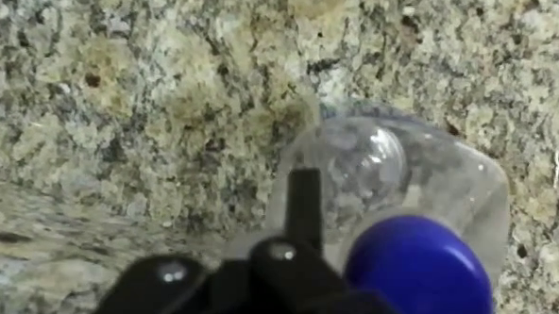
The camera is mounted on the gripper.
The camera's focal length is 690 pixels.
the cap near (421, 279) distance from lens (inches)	5
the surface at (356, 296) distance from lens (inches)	4
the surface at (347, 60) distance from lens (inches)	12
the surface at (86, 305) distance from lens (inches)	8
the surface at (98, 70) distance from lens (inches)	12
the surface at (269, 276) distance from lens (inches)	5
